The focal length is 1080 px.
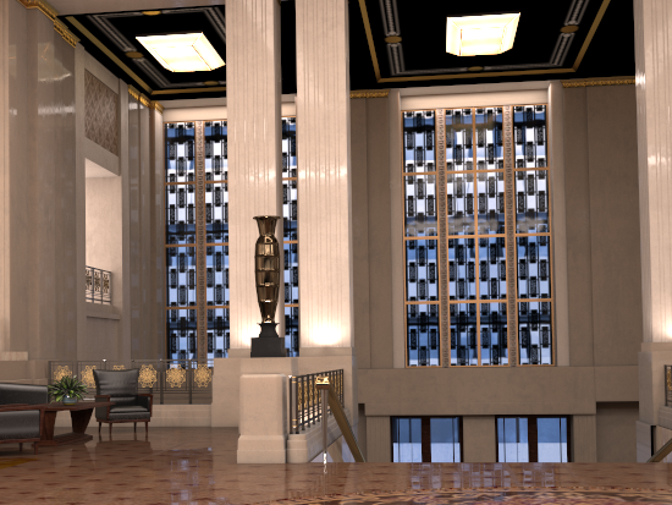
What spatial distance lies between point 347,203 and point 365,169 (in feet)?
22.6

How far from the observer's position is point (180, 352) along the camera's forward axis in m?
22.8

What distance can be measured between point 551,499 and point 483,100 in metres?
16.2

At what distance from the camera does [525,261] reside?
22.2m

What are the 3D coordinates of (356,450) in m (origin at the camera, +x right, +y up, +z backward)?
(0.25, -2.42, -13.09)

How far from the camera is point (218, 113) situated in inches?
910

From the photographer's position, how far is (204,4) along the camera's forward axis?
1655 cm

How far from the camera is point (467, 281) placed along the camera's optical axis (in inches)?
879

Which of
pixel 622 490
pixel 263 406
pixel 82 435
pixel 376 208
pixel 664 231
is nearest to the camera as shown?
pixel 622 490

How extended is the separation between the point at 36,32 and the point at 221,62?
4.83 m

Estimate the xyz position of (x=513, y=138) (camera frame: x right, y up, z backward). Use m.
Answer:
(3.63, 2.31, -22.50)

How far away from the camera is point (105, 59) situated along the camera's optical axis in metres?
19.5

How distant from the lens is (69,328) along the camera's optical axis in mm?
17232

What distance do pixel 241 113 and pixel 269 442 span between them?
692 centimetres

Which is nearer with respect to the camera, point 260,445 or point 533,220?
point 260,445

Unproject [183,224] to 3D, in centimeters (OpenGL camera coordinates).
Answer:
(-327, 60, -2300)

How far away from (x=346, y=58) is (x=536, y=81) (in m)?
7.36

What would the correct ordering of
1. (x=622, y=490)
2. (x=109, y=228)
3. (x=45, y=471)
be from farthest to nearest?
(x=109, y=228) > (x=45, y=471) > (x=622, y=490)

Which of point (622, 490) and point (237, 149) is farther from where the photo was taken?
point (237, 149)

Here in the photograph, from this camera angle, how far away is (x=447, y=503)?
7.08 m

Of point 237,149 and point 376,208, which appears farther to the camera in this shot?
point 376,208

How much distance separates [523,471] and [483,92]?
48.3 feet

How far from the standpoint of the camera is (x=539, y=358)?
22.0 metres
